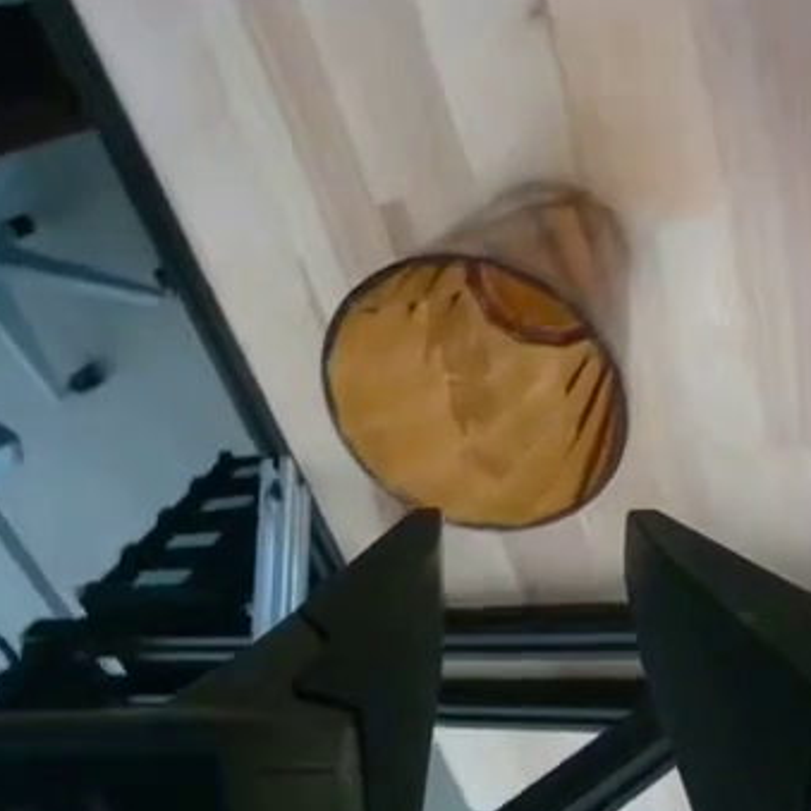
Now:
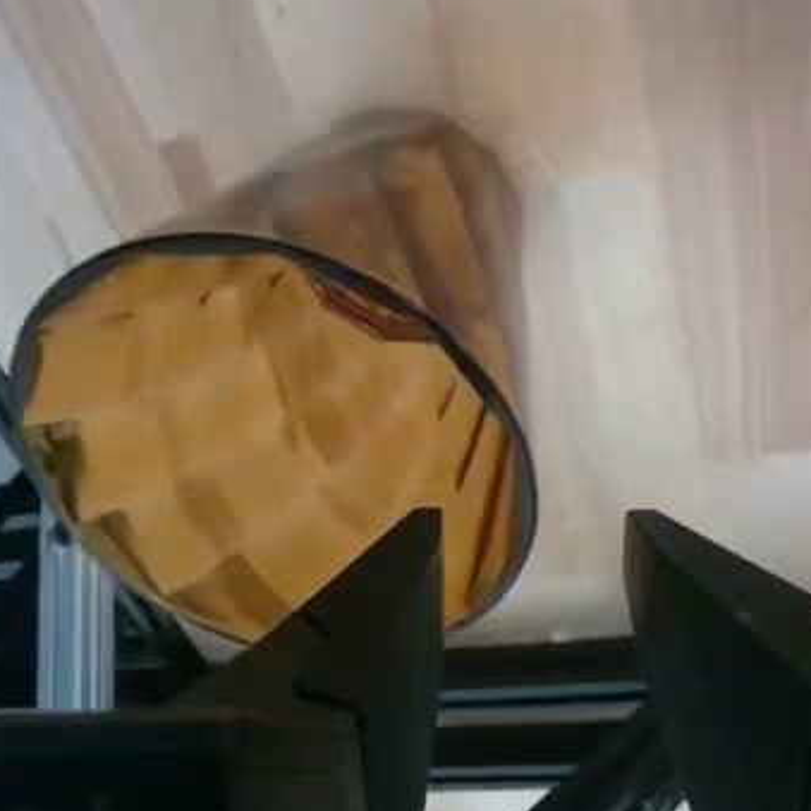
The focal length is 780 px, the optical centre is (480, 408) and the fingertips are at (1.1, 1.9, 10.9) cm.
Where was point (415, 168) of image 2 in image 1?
[560, 218]
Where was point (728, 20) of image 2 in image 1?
[777, 120]
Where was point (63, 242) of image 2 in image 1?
[307, 277]
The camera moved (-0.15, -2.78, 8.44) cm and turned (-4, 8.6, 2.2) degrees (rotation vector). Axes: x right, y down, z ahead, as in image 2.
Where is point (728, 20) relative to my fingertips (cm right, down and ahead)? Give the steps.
In image 1: (777, 120)
Lens distortion: small
Corrected for the turn = (777, 120) rotated by (4, -8.6, -2.2) degrees = (644, 62)
Shift in x = 644 - 728 = -84 px
Pixels from centre = 644 - 480 = 164 px
Depth = (focal length * move right - pixels from centre * move ahead) / shift = (780 * (-0.15) - 164 * 8.44) / (-84) = (-117 - 1384.16) / (-84) = -1501.16 / (-84) = 17.9 cm
Right of the camera = (x - centre x) * depth / focal length = (728 - 480) * 17.9 / 780 = 5.7 cm
Down from the camera = (y - centre y) * depth / focal length = (20 - 408) * 17.9 / 780 = -8.9 cm
From the fingertips = (right, down, depth) - fingertips = (5.7, -8.9, 17.9) - (1.1, 1.9, 10.9) = (4.6, -10.8, 7.0) cm
Between the fingers? no
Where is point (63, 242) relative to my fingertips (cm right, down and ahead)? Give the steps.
In image 1: (307, 277)
Lens distortion: small
Corrected for the turn = (307, 277) rotated by (4, -8.6, -2.2) degrees = (169, 222)
Shift in x = 169 - 63 = 106 px
Pixels from centre = 169 - 480 = -311 px
Depth = (focal length * move right - pixels from centre * move ahead) / shift = (780 * (-0.15) - (-311) * 8.44) / 106 = (-117 - (-2624.84)) / 106 = 2507.84 / 106 = 23.7 cm
Right of the camera = (x - centre x) * depth / focal length = (63 - 480) * 23.7 / 780 = -12.7 cm
Down from the camera = (y - centre y) * depth / focal length = (242 - 408) * 23.7 / 780 = -5.0 cm
From the fingertips = (right, down, depth) - fingertips = (-12.7, -5.0, 23.7) - (1.1, 1.9, 10.9) = (-13.8, -6.9, 12.8) cm
Between the fingers? no
